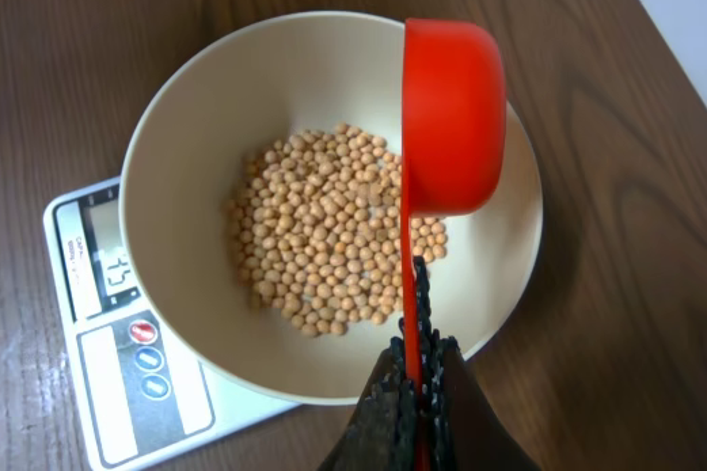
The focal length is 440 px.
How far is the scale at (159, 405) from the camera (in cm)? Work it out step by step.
Actual size ≈ 15.2 cm
Edge pixels: (92, 186), (197, 445)
Apparent size = √((197 − 92)² + (445 − 186)²) = 279 px
Depth = focal length × actual size / apparent size = 440 × 15.2 / 279 = 24.0 cm
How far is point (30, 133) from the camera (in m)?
0.263
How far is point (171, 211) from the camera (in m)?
0.188
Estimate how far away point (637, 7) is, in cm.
37.6
